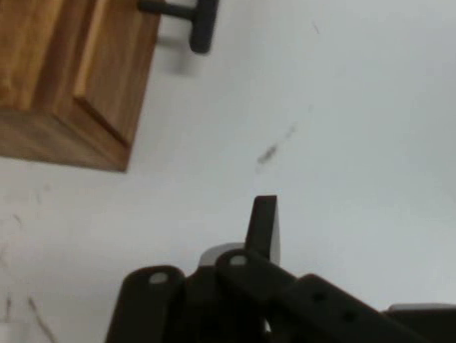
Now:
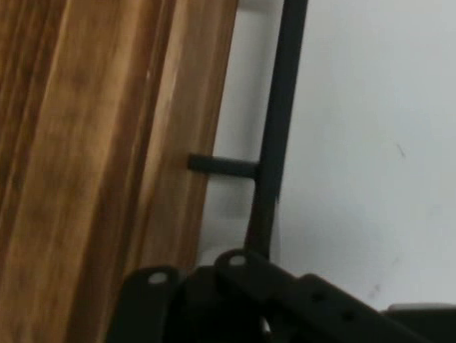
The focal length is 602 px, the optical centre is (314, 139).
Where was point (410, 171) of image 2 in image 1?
[322, 43]
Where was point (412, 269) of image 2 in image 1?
[321, 116]
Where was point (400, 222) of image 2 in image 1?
[313, 81]
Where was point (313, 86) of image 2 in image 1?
out of view
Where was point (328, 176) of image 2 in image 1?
[256, 46]
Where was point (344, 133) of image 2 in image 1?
[270, 13]
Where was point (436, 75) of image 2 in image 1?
out of view
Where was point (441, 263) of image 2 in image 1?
[345, 112]
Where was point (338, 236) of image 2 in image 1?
[262, 91]
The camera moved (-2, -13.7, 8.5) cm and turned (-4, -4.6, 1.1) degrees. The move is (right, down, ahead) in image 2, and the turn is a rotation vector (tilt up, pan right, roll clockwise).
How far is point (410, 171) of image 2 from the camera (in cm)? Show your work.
Same point in image 1: (322, 43)
Lens distortion: small
Without the rotation = (322, 43) rotated by (4, 4.6, -1.1) degrees = (369, -2)
Shift in y = -2 − 171 = -173 px
Pixels from centre = -2 − 139 = -141 px
Depth = (focal length × move down − pixels from centre × move ahead) ÷ shift = (602 × (-13.7) − (-141) × 8.5) ÷ (-173) = (-8247.4 − (-1198.5)) ÷ (-173) = -7048.9 ÷ (-173) = 40.7 cm
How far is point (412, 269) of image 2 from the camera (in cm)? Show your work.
Same point in image 1: (321, 116)
Lens distortion: small
Without the rotation = (321, 116) rotated by (4, 4.6, -1.1) degrees = (369, 73)
Shift in y = 73 − 269 = -196 px
Pixels from centre = 73 − 139 = -66 px
Depth = (focal length × move down − pixels from centre × move ahead) ÷ shift = (602 × (-13.7) − (-66) × 8.5) ÷ (-196) = (-8247.4 − (-561)) ÷ (-196) = -7686.4 ÷ (-196) = 39.2 cm
